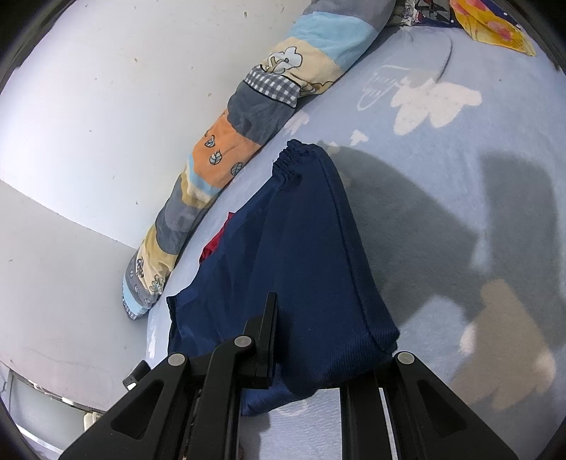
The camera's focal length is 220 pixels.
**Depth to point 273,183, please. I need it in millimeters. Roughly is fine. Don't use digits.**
Three hundred twenty-four millimetres.

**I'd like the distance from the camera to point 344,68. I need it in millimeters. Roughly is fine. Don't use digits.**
Three hundred forty-four millimetres.

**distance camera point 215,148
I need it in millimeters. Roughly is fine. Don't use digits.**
Four hundred ninety-nine millimetres.

